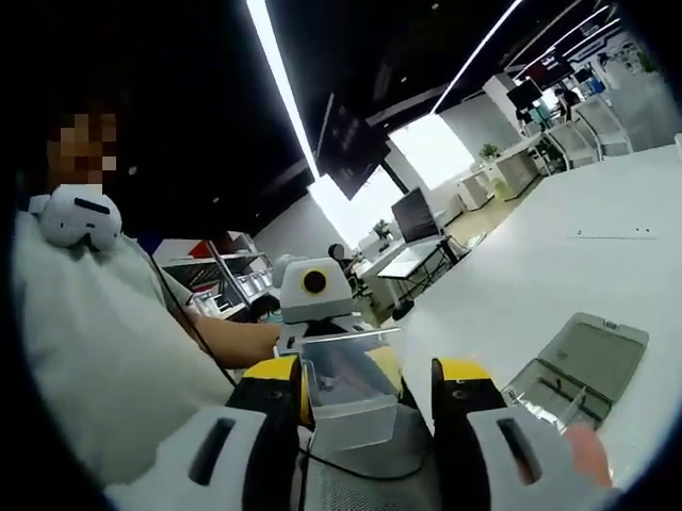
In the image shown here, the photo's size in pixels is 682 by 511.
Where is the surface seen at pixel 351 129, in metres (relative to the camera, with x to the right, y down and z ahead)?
(-0.033, -0.535, 0.819)

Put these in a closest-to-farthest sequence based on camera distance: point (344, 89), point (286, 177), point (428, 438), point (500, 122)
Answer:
1. point (428, 438)
2. point (344, 89)
3. point (286, 177)
4. point (500, 122)

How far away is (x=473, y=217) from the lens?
152.97 inches

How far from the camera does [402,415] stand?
33.9 centimetres

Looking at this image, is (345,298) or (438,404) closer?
(438,404)

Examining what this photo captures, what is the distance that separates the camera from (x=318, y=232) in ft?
15.050

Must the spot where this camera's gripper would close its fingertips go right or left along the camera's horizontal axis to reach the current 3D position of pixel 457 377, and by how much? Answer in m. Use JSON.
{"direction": "right", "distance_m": 0.031}

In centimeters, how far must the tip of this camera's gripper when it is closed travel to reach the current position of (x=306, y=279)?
11.5

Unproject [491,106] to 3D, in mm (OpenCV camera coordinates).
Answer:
(3584, -4102, 4233)

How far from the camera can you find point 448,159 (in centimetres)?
457.6

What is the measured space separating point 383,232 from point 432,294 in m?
2.251

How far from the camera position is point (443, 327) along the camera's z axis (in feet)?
1.825

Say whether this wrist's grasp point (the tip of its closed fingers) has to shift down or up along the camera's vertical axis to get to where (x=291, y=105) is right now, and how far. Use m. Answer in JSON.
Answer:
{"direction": "up", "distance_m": 1.594}

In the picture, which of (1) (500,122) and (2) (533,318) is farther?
(1) (500,122)

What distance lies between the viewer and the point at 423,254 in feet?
2.980

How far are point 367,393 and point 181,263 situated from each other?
1.986 m

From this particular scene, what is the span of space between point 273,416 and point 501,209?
4018mm

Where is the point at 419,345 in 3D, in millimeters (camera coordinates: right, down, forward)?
(162, 235, 559)

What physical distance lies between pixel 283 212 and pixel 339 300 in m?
4.803

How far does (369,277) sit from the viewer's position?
2528 millimetres

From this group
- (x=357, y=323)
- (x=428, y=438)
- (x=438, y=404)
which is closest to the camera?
(x=438, y=404)

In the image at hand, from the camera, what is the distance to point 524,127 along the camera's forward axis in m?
2.772

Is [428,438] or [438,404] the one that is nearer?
[438,404]

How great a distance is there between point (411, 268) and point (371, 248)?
199.4cm

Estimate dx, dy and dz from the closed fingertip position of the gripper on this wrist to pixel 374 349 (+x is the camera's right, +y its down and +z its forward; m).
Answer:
(-0.003, -0.008, -0.018)

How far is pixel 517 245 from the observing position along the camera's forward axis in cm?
61.6

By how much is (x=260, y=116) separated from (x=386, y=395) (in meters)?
3.148
